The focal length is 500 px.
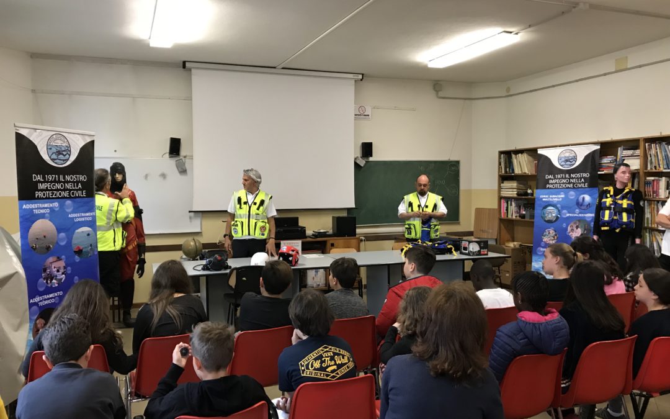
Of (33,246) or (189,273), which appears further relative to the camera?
(189,273)

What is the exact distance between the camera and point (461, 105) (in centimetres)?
869

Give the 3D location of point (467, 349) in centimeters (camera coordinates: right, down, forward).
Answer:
(41, 43, 154)

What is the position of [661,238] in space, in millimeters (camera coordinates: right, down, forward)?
(3943, 352, 6078)

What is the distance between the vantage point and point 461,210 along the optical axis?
28.9 feet

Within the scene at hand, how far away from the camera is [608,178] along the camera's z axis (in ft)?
22.0

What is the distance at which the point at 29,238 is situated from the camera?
3.77 metres

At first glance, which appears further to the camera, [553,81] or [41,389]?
[553,81]

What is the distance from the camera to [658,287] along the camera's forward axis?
9.55 ft

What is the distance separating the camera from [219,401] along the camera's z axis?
179cm

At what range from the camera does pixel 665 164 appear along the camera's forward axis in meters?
5.93

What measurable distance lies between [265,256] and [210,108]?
302cm

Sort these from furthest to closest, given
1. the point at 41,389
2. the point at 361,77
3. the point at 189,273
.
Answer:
the point at 361,77, the point at 189,273, the point at 41,389

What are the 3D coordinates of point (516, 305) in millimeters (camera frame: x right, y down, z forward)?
(931, 493, 2582)

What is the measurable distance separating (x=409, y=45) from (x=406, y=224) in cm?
225

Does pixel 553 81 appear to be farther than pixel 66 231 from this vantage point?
Yes

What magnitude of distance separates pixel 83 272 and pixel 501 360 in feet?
11.2

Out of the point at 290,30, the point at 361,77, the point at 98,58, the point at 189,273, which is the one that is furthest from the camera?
the point at 361,77

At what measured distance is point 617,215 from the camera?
18.7 ft

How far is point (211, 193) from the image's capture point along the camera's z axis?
23.2 ft

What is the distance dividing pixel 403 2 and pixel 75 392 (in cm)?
420

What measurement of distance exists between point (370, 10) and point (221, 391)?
4.12 m

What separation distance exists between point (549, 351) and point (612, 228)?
160 inches
